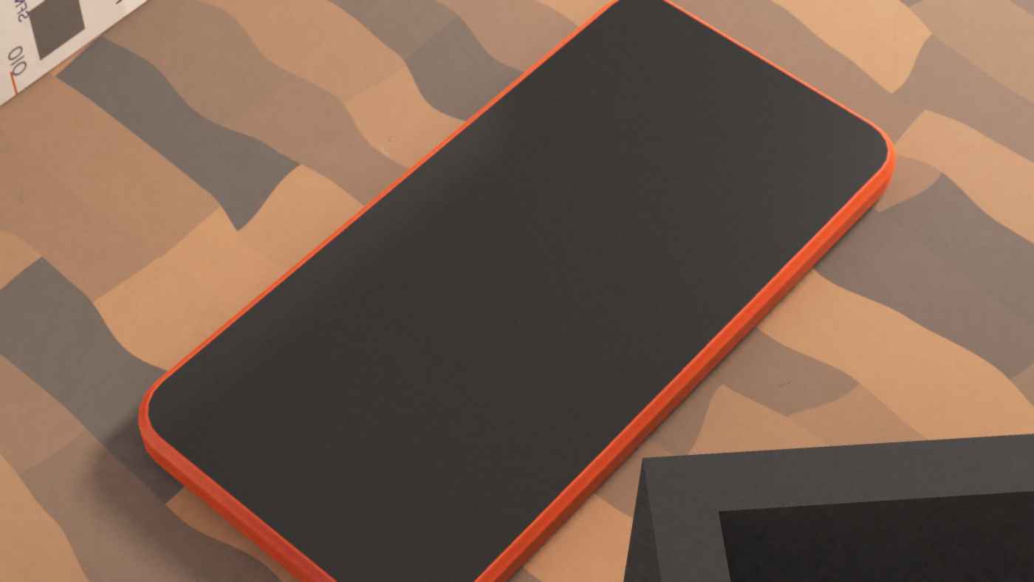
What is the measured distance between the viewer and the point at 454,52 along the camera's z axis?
1.337 ft

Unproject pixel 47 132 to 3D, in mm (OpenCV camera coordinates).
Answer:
(-98, -33, 390)

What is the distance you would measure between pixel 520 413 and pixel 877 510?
98 mm

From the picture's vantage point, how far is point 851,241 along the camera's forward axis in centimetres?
37.9

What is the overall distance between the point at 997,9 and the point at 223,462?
0.675 feet

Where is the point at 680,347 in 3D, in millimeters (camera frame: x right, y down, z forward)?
(31, 11, 352)

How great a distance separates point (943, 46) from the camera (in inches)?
16.25

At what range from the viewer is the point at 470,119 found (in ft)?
1.27

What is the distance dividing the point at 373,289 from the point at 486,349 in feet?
0.09

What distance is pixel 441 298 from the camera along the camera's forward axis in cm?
35.7

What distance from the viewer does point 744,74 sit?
395mm

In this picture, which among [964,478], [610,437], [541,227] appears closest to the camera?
[964,478]

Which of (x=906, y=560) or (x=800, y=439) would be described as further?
(x=800, y=439)

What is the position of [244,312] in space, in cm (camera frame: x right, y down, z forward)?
(-5.2, 0.4, 35.4)

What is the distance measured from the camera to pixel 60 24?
395 mm

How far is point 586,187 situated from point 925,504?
13.5cm

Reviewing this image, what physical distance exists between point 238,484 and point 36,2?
119 mm

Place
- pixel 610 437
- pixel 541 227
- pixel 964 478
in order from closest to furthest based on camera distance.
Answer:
1. pixel 964 478
2. pixel 610 437
3. pixel 541 227

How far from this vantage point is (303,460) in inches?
13.17

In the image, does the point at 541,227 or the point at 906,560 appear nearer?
the point at 906,560

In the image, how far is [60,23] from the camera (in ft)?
1.29

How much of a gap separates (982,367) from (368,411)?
4.70 inches
